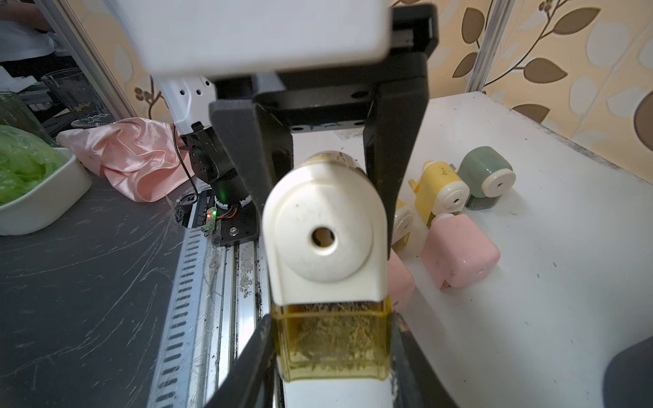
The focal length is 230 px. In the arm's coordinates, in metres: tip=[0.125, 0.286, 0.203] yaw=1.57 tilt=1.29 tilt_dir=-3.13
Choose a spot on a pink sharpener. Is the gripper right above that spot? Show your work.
Pink sharpener: at (461, 255)
Spot straight below the gripper: (333, 331)
Gap right in the picture ≈ 0.135 m
Gap up in the picture ≈ 0.112 m
Picture right, in the arm's axes = (cos(yaw), sin(yaw)) = (cos(1.57), sin(1.57)) = (0.001, 1.000)
Picture up, in the arm's axes = (-sin(yaw), cos(yaw)) = (-1.000, 0.001)
Move = gap right × picture right + gap up × picture up = 0.135 × (0.001, 1.000) + 0.112 × (-1.000, 0.001) = (-0.112, 0.135) m
New position = tip + move = (0.125, 0.286) + (-0.112, 0.135) = (0.013, 0.421) m
Length of the move = √((-0.112)² + 0.135²) = 0.175 m
Lined up (within 0.02 m)? 0.175 ≥ 0.02, so no
